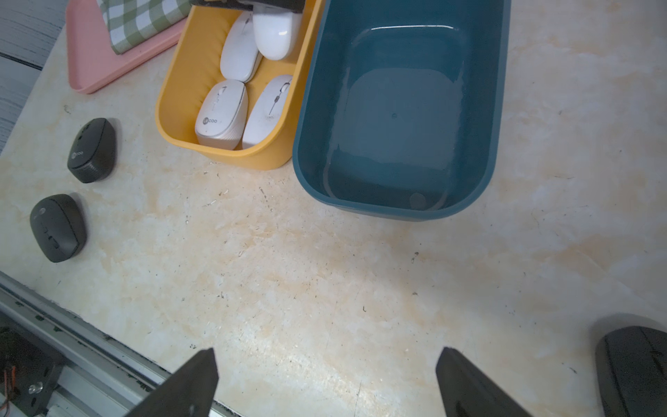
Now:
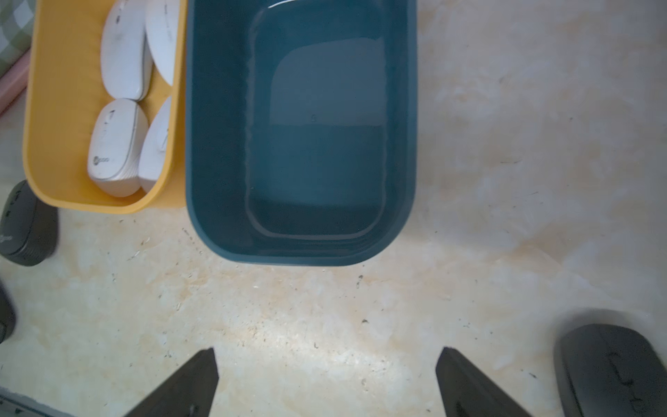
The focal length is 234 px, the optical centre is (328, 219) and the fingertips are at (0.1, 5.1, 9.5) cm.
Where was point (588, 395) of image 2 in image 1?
[631, 390]
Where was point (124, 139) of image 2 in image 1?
[232, 108]
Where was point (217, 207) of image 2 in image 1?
[309, 164]
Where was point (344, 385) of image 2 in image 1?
[386, 350]
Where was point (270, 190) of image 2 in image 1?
[347, 165]
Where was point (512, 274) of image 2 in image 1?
[559, 273]
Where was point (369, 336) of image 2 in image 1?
[417, 308]
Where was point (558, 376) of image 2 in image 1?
[599, 374]
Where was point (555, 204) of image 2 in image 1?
[603, 218]
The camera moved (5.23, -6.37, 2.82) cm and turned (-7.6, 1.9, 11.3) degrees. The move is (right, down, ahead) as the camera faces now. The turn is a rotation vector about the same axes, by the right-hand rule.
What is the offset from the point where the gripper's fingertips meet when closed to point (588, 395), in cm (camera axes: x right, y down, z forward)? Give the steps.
Match in image 1: (631, 390)
Lens distortion: small
Corrected for the turn = (631, 390) rotated by (7.6, -1.9, -11.3) degrees = (614, 288)
Disparity in y = 288 - 395 = -107 px
Pixels from centre = 288 - 219 = 69 px
Depth = (focal length × move down - pixels from centre × move ahead) / disparity = (234 × (-6.37) - 69 × 2.82) / (-107) = (-1490.58 - 194.58) / (-107) = -1685.16 / (-107) = 15.7 cm
Right of the camera ≈ 17.5 cm
Down from the camera ≈ 11.0 cm
From the fingertips = (right, down, depth) - fingertips = (17.5, 11.0, 15.7) - (0.1, 5.1, 9.5) = (17.4, 5.9, 6.2) cm
Would the fingertips close on that exact spot? no
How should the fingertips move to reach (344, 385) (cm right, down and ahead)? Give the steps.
Match in image 1: (386, 350)
Lens distortion: small
Corrected for the turn = (386, 350) rotated by (7.6, -1.9, -11.3) degrees = (395, 299)
Disparity in y = 299 - 385 = -86 px
Pixels from centre = 299 - 219 = 80 px
Depth = (focal length × move down - pixels from centre × move ahead) / disparity = (234 × (-6.37) - 80 × 2.82) / (-86) = (-1490.58 - 225.6) / (-86) = -1716.18 / (-86) = 20.0 cm
Right of the camera ≈ 1.3 cm
Down from the camera ≈ 13.2 cm
From the fingertips = (right, down, depth) - fingertips = (1.3, 13.2, 20.0) - (0.1, 5.1, 9.5) = (1.2, 8.1, 10.5) cm
Would the fingertips close on that exact spot? no
